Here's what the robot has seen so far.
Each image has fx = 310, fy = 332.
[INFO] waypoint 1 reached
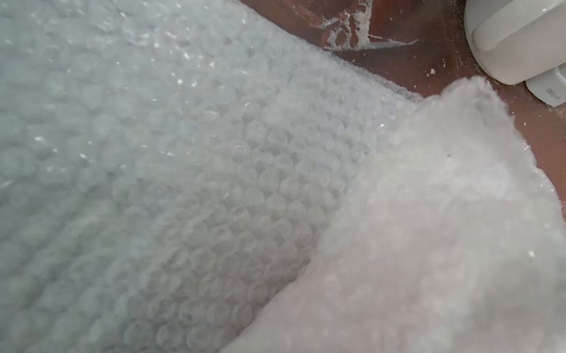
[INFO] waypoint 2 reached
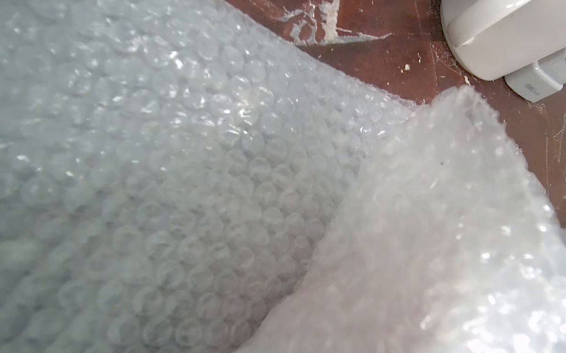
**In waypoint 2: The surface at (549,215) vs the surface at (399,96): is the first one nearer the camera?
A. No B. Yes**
B

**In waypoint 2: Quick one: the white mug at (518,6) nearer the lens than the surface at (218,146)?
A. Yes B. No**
B

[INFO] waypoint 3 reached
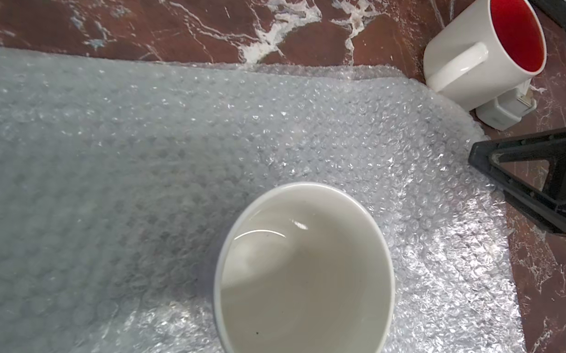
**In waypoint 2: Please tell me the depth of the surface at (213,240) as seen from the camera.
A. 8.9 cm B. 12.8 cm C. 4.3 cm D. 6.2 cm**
B

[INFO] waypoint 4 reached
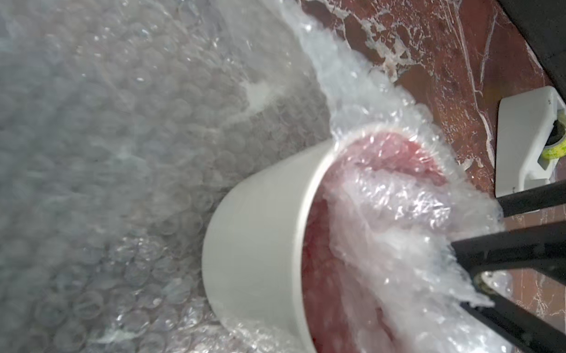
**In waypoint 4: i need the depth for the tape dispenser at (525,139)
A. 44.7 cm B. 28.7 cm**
B

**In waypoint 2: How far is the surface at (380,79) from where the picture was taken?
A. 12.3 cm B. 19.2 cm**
B

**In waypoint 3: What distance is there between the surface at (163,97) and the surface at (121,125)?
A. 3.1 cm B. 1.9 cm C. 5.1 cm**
A

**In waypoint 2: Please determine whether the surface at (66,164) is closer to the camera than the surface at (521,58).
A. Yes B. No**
A

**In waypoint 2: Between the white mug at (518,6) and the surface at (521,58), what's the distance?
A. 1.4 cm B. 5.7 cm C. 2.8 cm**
B

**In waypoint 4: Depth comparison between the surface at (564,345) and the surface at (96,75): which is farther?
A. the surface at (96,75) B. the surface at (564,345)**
A

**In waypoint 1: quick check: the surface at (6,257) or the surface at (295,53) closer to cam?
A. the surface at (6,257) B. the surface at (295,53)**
A

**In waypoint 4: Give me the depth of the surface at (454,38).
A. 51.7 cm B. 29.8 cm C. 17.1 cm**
B

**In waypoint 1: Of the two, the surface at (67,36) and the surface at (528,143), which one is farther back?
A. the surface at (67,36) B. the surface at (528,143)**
B

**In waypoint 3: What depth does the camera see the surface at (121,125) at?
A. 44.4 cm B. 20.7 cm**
B

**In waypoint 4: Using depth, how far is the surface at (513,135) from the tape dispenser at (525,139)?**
1.3 cm

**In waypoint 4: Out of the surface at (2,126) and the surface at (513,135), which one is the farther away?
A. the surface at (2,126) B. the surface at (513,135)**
B

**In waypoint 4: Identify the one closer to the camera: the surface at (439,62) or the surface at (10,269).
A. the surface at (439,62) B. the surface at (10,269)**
B

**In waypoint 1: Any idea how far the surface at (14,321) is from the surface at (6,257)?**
1.9 cm

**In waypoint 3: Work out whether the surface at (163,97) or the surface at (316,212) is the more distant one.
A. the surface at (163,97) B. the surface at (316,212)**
A

